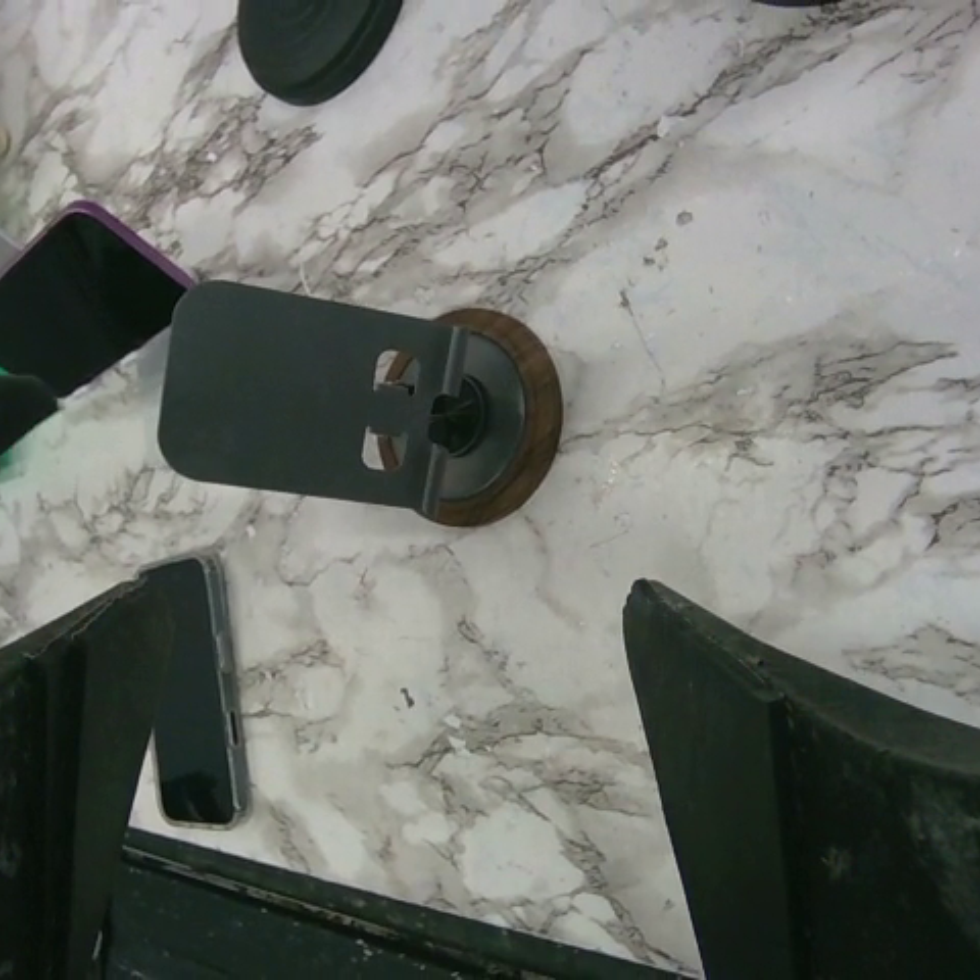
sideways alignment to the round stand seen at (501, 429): Right 4 cm
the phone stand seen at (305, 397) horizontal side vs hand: Left
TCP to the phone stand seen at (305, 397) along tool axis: 12 cm
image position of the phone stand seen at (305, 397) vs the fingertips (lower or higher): Higher
